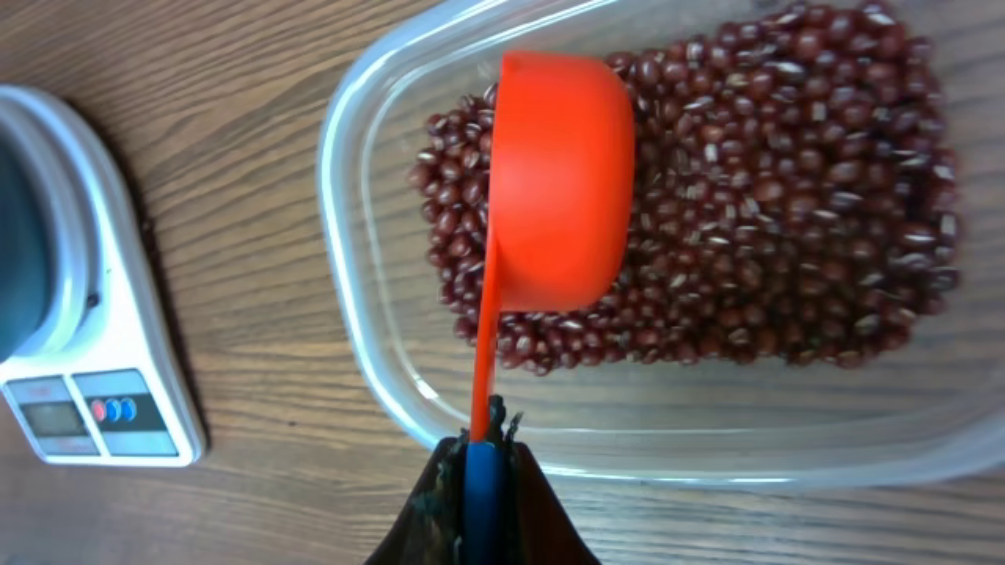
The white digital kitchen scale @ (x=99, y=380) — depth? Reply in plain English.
The camera is 28.4 cm from the white digital kitchen scale @ (x=99, y=380).
